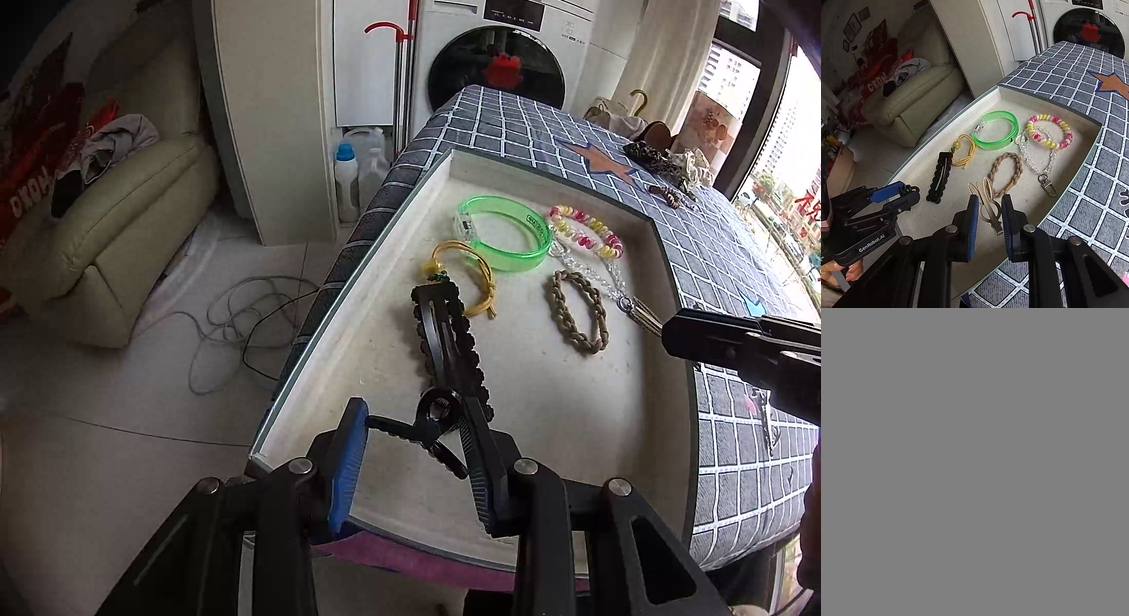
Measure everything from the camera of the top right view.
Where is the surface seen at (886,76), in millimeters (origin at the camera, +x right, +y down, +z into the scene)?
(-1075, -927, 1426)

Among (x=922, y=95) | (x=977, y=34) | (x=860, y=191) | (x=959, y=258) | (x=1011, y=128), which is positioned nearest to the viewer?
(x=959, y=258)

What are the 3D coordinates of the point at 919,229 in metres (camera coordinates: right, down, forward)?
(-0.084, 0.110, 0.197)

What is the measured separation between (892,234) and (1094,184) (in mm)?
238

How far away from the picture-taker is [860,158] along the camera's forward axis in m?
1.625

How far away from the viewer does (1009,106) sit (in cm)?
27.5

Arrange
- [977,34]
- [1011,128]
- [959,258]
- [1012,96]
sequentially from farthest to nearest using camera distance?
[977,34] > [1012,96] > [1011,128] > [959,258]

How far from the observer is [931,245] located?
0.205ft

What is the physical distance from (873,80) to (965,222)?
1.953 m

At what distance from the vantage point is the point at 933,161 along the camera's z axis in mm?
263

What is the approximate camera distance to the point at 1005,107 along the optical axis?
0.277m

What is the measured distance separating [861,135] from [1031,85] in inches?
106.31

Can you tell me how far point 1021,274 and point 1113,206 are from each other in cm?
13.6

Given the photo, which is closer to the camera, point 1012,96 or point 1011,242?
point 1011,242

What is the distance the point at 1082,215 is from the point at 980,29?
86.1 cm

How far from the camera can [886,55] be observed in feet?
4.625

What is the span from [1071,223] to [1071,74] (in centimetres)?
33.3

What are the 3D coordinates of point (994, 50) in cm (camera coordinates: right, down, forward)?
(9.3, -56.3, 68.7)

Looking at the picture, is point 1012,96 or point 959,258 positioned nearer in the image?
point 959,258

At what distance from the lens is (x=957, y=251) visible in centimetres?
6.4

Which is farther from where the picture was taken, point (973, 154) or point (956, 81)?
point (956, 81)

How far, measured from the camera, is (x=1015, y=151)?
211mm

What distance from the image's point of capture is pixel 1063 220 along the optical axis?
140mm
